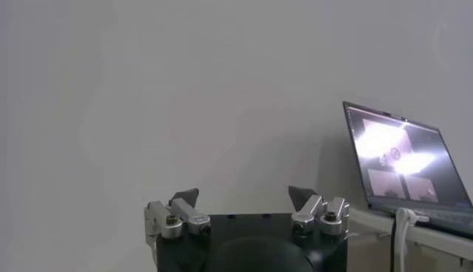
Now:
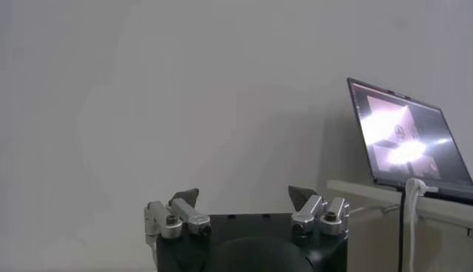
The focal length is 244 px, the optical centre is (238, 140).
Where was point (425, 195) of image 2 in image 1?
[416, 225]
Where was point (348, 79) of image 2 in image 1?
[344, 103]
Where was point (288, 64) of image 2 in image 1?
[285, 87]
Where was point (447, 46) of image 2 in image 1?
[444, 68]
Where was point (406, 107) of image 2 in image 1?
[403, 129]
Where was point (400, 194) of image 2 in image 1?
[392, 221]
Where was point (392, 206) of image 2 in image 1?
[386, 233]
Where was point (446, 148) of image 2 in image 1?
[444, 172]
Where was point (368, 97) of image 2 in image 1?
[364, 119]
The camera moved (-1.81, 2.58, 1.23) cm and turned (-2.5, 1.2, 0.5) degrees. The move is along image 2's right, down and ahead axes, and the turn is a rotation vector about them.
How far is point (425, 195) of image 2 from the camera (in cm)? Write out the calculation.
In image 1: (416, 225)
Lens distortion: small
With the camera's turn undone = (416, 225) rotated by (2.5, -1.2, -0.5) degrees = (407, 211)
Parallax in x = 407 - 425 = -18 px
Pixels from centre = 407 - 238 = 169 px
Depth = (focal length * move right - pixels from centre * move ahead) / parallax = (244 * (-1.81) - 169 * 1.23) / (-18) = (-441.64 - 207.87) / (-18) = -649.51 / (-18) = 36.1 cm
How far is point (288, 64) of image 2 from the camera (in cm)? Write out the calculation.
In image 1: (285, 87)
Lens distortion: small
With the camera's turn undone = (285, 87) rotated by (2.5, -1.2, -0.5) degrees = (280, 76)
Parallax in y = 76 - 64 = 12 px
Pixels from centre = 76 - 140 = -64 px
Depth = (focal length * move down - pixels from centre * move ahead) / parallax = (244 * 2.58 - (-64) * 1.23) / 12 = (629.52 - (-78.72)) / 12 = 708.24 / 12 = 59.0 cm
